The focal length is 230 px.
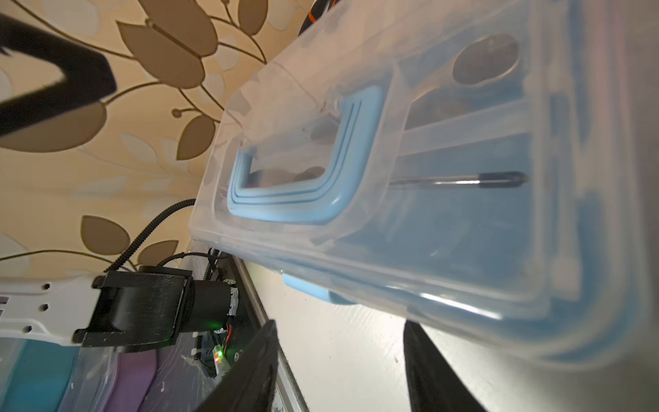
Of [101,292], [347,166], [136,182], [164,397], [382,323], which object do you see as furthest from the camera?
[136,182]

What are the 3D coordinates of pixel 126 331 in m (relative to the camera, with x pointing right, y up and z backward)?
(-0.227, -0.132, -0.256)

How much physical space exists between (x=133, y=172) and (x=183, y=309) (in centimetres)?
33.8

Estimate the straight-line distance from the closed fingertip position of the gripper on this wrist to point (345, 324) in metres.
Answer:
0.126

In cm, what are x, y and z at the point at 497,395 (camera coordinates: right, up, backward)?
(9.4, -10.1, -13.0)

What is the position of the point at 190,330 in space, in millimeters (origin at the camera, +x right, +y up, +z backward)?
(-191, -161, -313)

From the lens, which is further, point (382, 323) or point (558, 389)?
point (382, 323)

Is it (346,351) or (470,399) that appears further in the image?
(346,351)

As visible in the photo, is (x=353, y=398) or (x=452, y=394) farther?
(x=353, y=398)

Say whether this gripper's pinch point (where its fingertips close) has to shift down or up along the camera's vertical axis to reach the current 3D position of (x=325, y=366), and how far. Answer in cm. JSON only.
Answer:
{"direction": "down", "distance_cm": 8.9}

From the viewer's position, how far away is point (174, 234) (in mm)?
538

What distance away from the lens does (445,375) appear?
0.220 ft

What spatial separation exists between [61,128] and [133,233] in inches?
8.71

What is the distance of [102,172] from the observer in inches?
17.59

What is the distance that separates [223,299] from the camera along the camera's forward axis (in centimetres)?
33.0

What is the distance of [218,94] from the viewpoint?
0.503 m

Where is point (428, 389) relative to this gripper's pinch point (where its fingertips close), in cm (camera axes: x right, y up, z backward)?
(2.9, -0.2, 2.5)

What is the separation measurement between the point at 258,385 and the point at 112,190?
0.581 meters

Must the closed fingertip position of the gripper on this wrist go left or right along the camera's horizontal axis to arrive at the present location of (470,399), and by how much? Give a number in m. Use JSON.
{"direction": "right", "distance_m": 0.035}

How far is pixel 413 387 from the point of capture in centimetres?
8.3

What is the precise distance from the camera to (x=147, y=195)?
0.505 metres

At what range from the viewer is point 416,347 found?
80mm

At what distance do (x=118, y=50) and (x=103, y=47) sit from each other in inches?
0.72

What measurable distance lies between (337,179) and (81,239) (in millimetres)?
634

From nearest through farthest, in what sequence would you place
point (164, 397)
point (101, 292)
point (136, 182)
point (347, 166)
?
point (347, 166) < point (101, 292) < point (164, 397) < point (136, 182)

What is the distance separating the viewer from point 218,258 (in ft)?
1.316

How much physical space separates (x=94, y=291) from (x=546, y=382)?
0.389m
